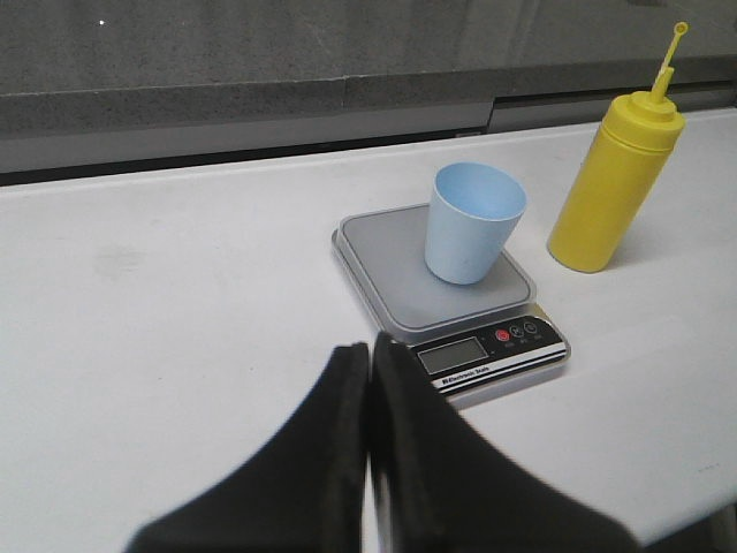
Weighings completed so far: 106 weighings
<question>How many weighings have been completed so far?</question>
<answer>106 weighings</answer>
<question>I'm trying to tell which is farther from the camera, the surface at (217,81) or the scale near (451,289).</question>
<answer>the surface at (217,81)</answer>
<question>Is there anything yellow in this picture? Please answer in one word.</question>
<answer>Yes</answer>
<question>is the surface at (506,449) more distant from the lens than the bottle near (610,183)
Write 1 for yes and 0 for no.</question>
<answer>0</answer>
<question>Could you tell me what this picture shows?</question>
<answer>A light blue cup sits on a grey electronic scale on a white tabletop, with a yellow squeeze bottle beside it and a dark gripper at the bottom edge.</answer>
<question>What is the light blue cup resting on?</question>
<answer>The light blue cup is on the electronic scale.</answer>
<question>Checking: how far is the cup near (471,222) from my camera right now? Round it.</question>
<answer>around 42 cm</answer>
